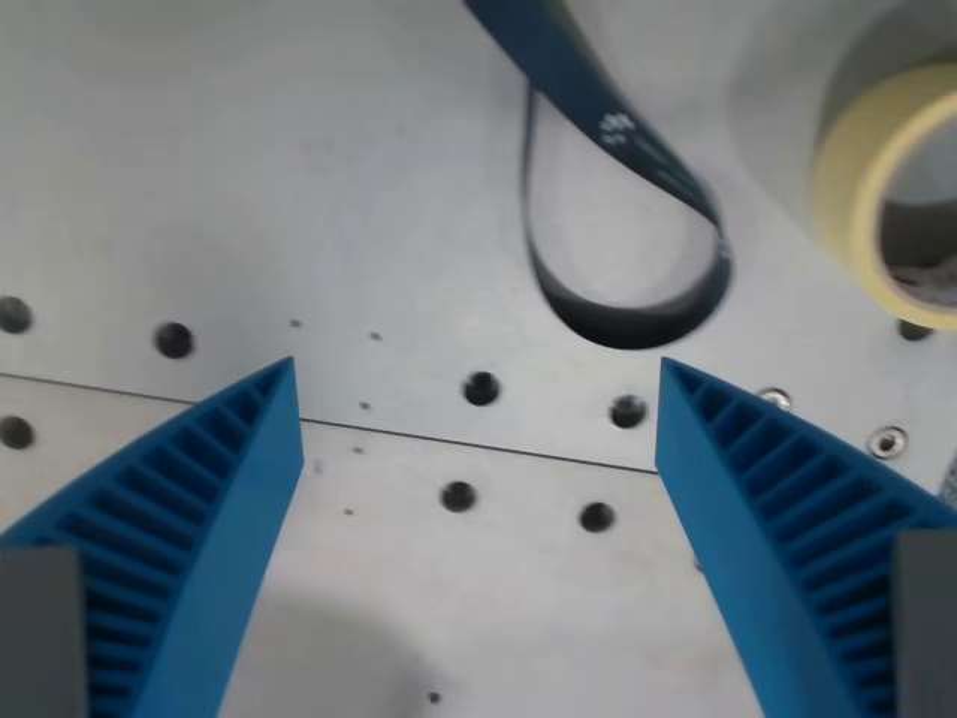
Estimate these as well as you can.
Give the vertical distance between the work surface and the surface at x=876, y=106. 0.6 inches
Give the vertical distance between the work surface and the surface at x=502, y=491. 0.0 inches
